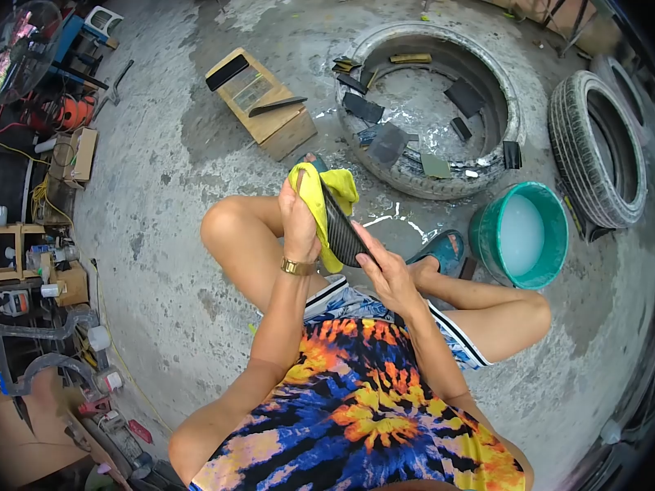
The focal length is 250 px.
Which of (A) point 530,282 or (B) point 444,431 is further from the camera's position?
(A) point 530,282

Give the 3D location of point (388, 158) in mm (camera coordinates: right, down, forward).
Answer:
(147, -206, 562)

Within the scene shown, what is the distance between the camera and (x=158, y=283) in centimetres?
94.2

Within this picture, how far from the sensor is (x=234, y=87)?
66.0 cm

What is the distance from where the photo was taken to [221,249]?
396mm

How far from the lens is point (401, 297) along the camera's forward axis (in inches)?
13.62

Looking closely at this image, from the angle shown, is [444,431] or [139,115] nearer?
[444,431]

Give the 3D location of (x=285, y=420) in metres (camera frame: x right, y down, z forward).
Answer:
(-0.041, 0.183, 0.213)

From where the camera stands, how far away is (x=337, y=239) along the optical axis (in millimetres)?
370

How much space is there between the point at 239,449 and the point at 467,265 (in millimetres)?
786

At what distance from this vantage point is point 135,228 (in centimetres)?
94.3

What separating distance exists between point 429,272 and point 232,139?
840 millimetres

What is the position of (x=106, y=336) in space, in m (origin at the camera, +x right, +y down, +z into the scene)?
(-1.304, 0.557, 0.983)

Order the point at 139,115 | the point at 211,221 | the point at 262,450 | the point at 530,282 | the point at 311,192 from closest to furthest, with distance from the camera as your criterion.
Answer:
the point at 262,450 < the point at 311,192 < the point at 211,221 < the point at 530,282 < the point at 139,115

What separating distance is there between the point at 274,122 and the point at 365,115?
0.861ft

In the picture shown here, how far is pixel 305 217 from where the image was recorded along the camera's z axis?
328 millimetres

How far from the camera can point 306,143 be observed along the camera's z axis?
0.83 meters

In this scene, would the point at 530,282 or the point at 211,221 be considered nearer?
the point at 211,221

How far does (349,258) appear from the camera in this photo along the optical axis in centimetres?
37.2

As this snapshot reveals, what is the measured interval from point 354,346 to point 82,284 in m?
1.70

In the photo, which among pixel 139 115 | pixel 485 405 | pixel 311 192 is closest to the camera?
pixel 311 192

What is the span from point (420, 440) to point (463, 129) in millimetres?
881

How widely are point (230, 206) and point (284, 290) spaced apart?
0.18m
